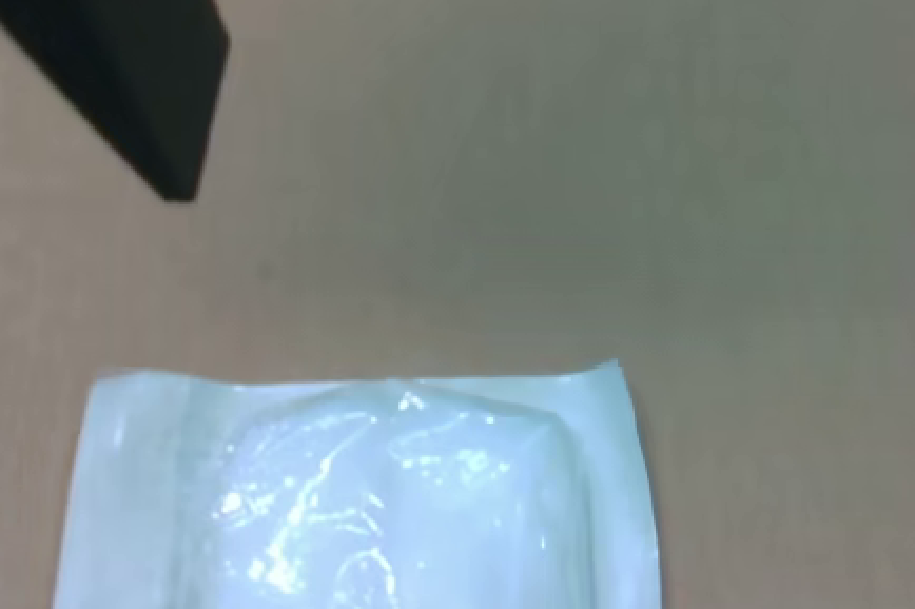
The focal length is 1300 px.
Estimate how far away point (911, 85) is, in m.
0.27
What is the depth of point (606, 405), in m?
0.22
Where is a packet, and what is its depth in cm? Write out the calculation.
Location: (357, 536)
Endpoints: (64, 533), (654, 533)
Apparent span = 654 − 64 = 590 px
Actual span ≈ 8.9 cm
Distance from the camera = focal length × actual span / apparent span = 1300 × 8.9 / 590 = 19.6 cm
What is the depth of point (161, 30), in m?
0.10
